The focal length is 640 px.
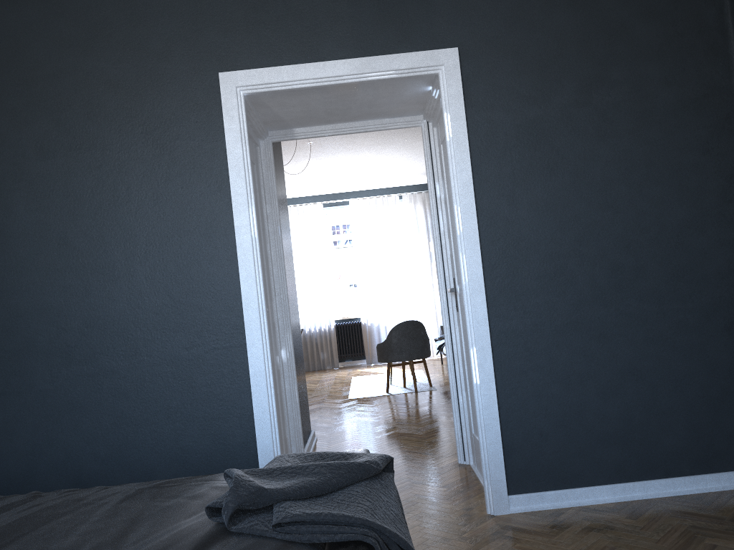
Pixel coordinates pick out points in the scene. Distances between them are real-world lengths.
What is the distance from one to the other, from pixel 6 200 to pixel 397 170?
7.05 m

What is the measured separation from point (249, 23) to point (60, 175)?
119cm

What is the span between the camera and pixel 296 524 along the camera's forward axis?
4.74 feet

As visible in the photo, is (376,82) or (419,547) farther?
(376,82)

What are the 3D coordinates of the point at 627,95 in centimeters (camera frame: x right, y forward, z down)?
(128, 313, -93)

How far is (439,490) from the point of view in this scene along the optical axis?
11.6 feet

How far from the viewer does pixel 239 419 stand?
3.09 meters

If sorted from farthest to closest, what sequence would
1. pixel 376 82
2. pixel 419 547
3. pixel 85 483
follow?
pixel 376 82
pixel 85 483
pixel 419 547

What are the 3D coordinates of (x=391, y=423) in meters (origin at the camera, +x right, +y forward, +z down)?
(0.21, 5.52, 1.20)

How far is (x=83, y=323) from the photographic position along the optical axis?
10.2 ft

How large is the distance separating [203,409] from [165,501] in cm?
141

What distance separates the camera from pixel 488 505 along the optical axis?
3.08m

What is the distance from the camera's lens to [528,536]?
277 centimetres

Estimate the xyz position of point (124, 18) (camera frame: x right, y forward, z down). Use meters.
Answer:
(-1.20, 3.13, -1.31)

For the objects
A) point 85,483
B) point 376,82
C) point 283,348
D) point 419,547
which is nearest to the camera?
point 419,547

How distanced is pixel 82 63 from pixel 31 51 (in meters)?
0.26

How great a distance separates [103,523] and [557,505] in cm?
222

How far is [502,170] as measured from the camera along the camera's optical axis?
3.12m

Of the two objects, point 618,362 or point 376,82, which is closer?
point 618,362

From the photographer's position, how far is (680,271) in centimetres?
311

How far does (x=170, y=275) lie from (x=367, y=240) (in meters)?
7.56

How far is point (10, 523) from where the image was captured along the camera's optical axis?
1690 mm
